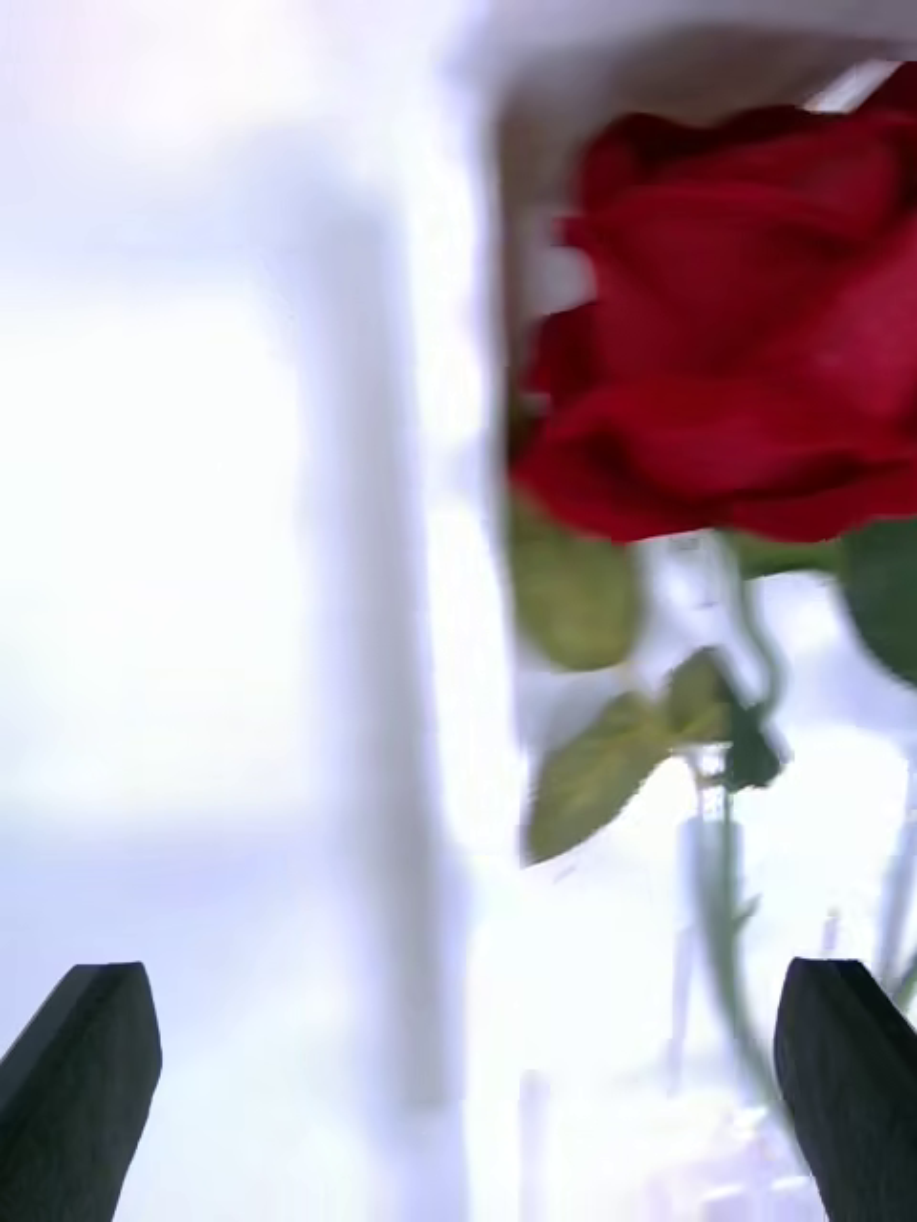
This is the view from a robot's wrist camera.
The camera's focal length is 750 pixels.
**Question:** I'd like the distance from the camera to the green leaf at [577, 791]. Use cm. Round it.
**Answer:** Estimated at 22 centimetres.

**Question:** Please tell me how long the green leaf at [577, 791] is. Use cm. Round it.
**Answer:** I make the green leaf at [577, 791] about 5 centimetres.

